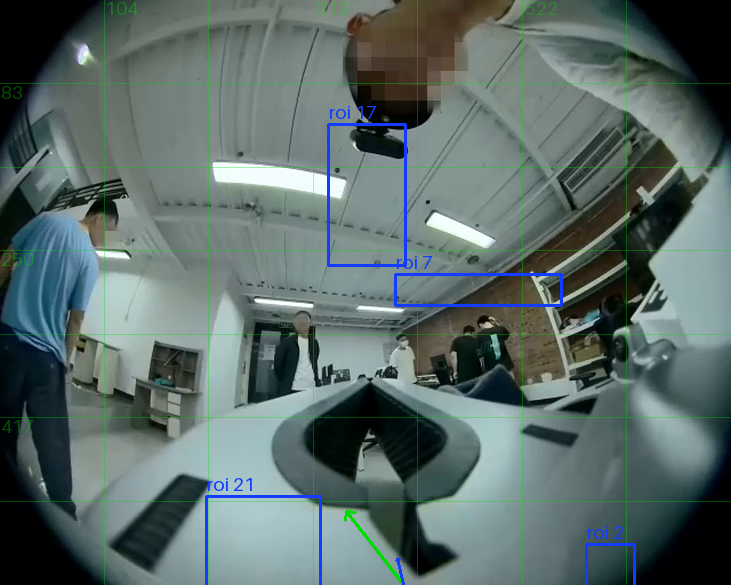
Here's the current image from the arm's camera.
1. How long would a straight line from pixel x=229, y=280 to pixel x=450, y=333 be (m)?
About 4.93 m.
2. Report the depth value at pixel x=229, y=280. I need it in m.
About 2.63 m.
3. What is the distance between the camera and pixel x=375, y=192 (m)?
About 1.82 m.
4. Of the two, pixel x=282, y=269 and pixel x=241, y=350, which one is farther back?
Pixel x=241, y=350.
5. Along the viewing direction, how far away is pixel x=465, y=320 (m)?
About 3.62 m.
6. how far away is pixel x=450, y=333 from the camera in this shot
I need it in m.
About 3.96 m.
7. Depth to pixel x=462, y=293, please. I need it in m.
About 3.77 m.
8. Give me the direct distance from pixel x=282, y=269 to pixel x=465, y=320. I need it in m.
About 4.04 m.
